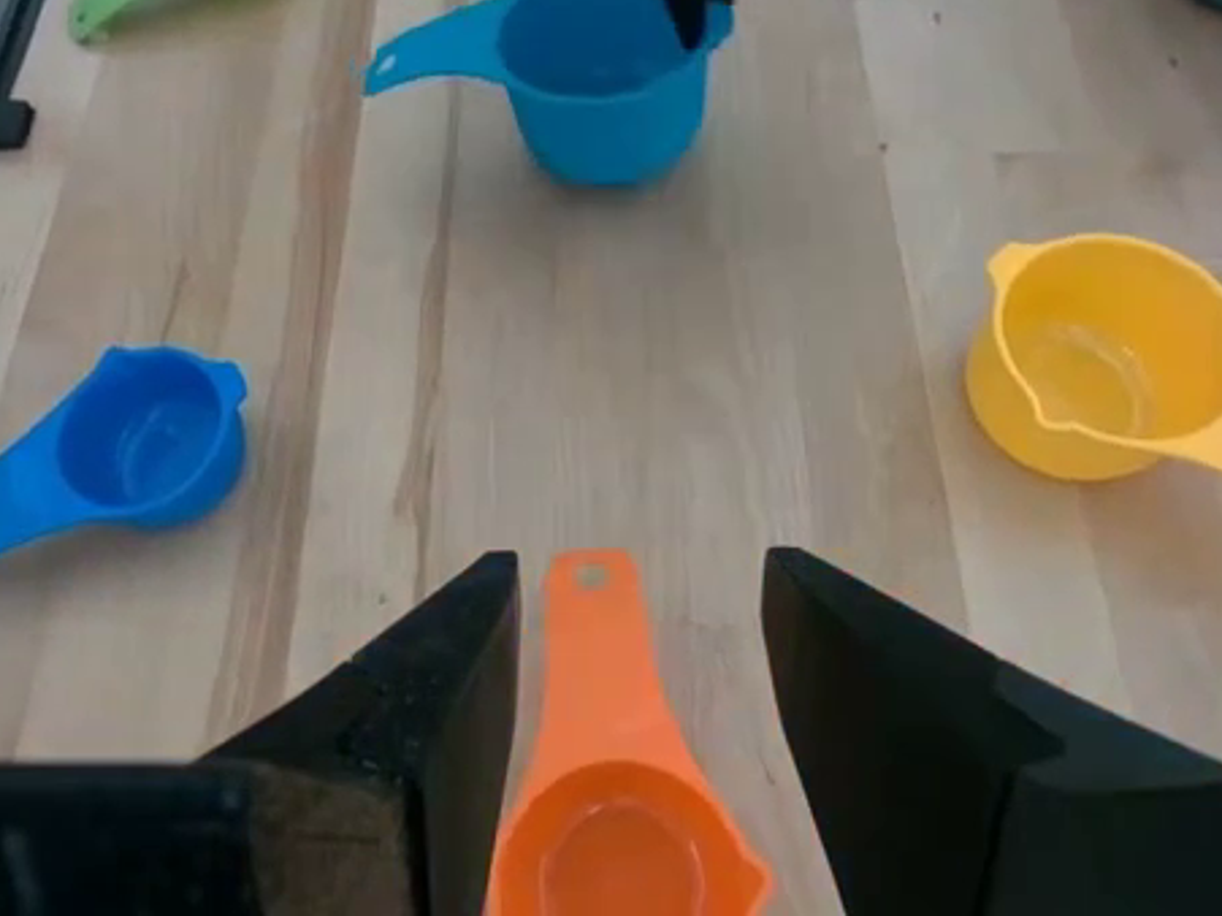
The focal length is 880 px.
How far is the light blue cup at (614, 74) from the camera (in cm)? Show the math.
Physical size ≈ 10.0 cm
Edge pixels: (466, 8), (703, 114)
Size in pixels = √((703 − 466)² + (114 − 8)²) = 260 px
Distance from the camera = focal length × physical size ÷ size in pixels = 880 × 10.0 ÷ 260 = 33.8 cm
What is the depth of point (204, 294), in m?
0.375
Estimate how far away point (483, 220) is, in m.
0.379
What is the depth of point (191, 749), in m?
0.298
